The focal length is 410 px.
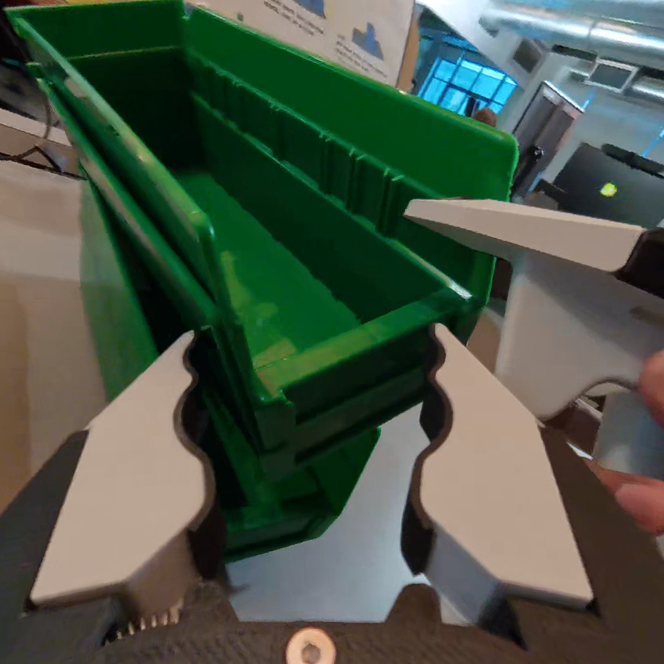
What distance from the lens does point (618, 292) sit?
0.405 feet

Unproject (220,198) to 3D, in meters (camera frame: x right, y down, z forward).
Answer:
(-0.084, -0.097, 0.315)

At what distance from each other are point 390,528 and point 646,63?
23.758 feet

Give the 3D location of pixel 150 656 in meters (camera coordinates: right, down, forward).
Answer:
(-0.022, 0.039, 0.045)

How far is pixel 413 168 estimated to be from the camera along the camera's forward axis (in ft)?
0.547

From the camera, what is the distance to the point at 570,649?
0.169 feet

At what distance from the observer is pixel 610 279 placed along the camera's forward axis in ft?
0.393

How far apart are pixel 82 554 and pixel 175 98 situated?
13.22 inches

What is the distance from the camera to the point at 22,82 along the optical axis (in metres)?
2.912

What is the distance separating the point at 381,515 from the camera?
0.296 metres

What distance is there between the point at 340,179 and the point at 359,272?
1.74 inches

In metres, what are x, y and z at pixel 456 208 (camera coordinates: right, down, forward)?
(0.039, -0.038, 0.137)

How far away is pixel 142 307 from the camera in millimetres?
202

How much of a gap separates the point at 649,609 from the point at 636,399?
10.3cm

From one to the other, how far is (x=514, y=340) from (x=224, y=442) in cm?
11.1

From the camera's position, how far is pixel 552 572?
0.200 ft

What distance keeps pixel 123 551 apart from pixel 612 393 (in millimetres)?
163

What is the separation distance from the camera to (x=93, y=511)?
68mm
